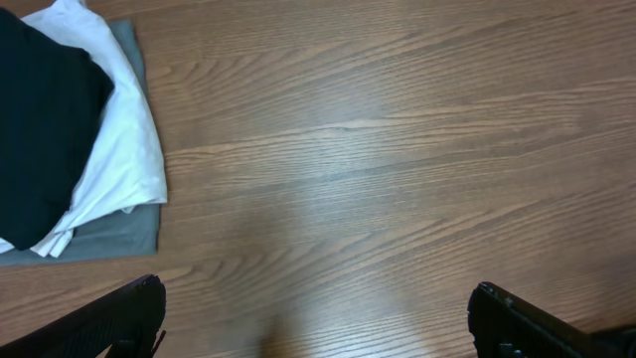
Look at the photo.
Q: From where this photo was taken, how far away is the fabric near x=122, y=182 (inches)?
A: 15.2
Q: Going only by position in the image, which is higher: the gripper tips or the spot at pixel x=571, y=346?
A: The gripper tips.
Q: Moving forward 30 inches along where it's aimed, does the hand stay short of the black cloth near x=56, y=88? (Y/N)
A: N.
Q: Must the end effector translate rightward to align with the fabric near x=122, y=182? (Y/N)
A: N.
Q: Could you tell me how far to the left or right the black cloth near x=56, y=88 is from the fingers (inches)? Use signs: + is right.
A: -11.2
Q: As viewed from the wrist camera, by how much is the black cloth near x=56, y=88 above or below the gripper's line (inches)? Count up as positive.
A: 0.4
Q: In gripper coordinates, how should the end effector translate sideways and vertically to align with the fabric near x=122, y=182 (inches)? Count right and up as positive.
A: -9.3, -3.9
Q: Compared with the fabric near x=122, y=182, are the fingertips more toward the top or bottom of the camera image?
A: Bottom.
